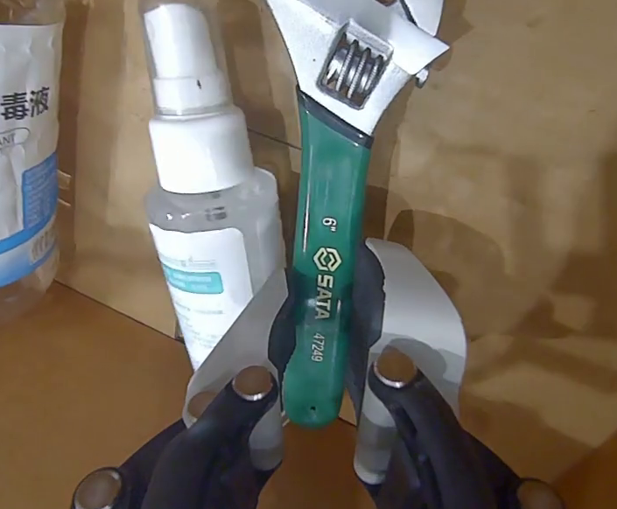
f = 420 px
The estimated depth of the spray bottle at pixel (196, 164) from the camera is 108 mm.
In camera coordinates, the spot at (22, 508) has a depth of 130 mm.
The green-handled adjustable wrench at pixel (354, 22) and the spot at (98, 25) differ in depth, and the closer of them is the green-handled adjustable wrench at pixel (354, 22).
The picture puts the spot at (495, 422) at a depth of 138 mm.
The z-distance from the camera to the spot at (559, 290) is 107 mm.
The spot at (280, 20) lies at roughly 87 mm from the camera.
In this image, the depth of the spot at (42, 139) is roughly 132 mm.
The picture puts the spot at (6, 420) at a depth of 151 mm.
